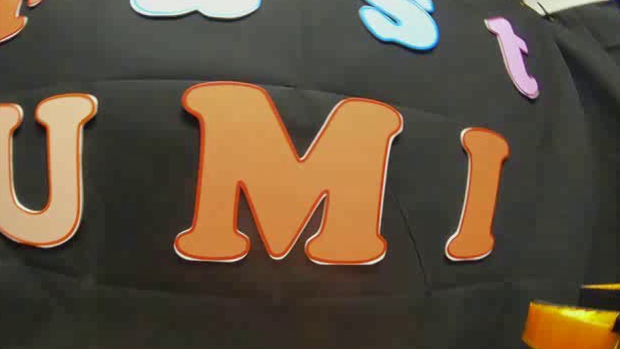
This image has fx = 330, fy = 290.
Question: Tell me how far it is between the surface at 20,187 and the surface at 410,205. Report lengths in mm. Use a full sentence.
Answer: A string stretched from the surface at 20,187 to the surface at 410,205 would measure 743 mm.

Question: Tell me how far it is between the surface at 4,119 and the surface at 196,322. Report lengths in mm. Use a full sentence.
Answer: A string stretched from the surface at 4,119 to the surface at 196,322 would measure 591 mm.

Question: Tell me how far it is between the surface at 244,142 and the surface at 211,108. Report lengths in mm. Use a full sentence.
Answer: A string stretched from the surface at 244,142 to the surface at 211,108 would measure 82 mm.

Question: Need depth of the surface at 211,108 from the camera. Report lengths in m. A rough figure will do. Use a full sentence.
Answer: The distance between the lens and the surface at 211,108 is 0.49 m.

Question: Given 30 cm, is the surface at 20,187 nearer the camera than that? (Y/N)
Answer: N

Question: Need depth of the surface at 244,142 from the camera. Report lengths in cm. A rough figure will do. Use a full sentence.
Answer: Measured from the camera, the surface at 244,142 is 50 cm away.

